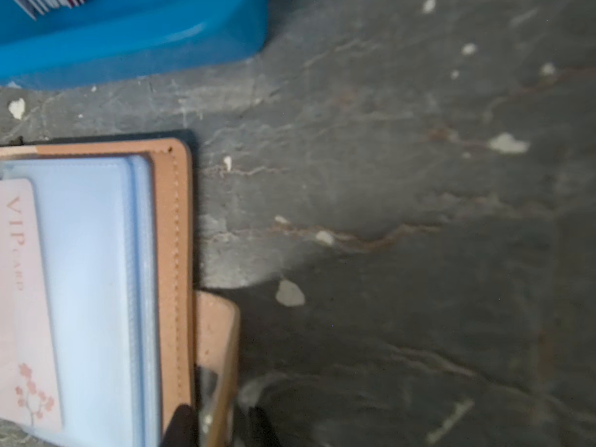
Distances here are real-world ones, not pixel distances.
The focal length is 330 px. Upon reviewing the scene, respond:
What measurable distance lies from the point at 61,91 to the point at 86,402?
0.098m

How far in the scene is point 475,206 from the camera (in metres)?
0.082

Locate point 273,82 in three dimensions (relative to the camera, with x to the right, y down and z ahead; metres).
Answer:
(-0.007, -0.034, 0.086)

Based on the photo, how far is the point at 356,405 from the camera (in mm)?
91

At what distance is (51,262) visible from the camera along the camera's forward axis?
9.0cm

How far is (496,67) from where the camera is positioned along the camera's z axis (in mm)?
79

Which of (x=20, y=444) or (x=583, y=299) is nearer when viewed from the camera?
(x=583, y=299)

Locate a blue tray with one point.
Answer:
[55,52]

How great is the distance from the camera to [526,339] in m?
0.083

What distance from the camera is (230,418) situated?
9.3 cm

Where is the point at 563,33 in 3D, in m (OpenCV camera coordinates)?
(0.049, -0.034, 0.077)

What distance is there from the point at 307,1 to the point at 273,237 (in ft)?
0.178

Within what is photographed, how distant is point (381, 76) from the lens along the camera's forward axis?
8.2cm

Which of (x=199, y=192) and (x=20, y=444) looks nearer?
(x=199, y=192)

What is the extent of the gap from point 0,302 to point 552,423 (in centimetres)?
15.9

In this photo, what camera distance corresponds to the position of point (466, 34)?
0.260ft

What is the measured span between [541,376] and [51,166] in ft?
0.440
